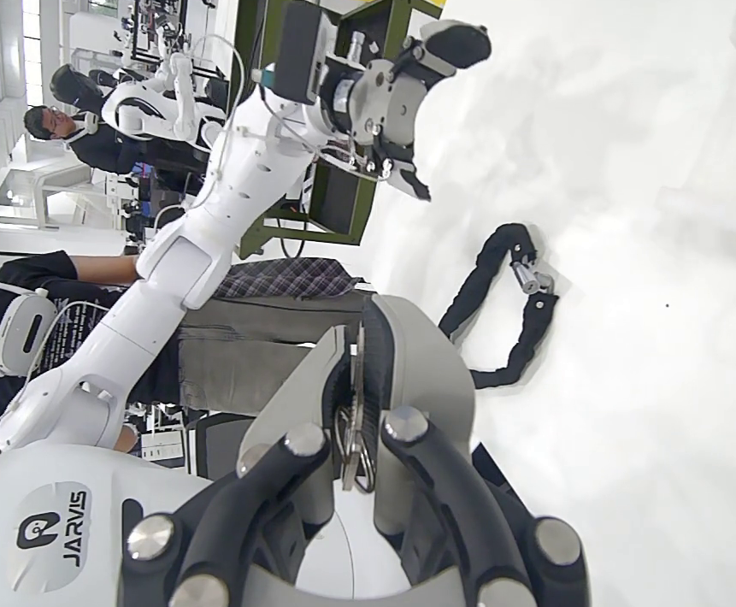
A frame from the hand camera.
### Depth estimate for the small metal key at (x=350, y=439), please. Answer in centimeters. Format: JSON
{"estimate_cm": 11.3}

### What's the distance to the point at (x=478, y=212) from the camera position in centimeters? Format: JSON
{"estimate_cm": 58.4}

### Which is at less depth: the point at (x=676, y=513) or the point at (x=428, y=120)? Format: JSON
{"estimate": "point at (x=676, y=513)"}

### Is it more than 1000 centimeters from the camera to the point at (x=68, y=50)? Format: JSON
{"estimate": false}

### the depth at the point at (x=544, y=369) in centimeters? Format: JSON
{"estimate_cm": 47.9}

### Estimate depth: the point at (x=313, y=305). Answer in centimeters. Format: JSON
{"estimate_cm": 102.5}

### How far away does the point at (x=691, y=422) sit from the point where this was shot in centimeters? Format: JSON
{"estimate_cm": 34.2}

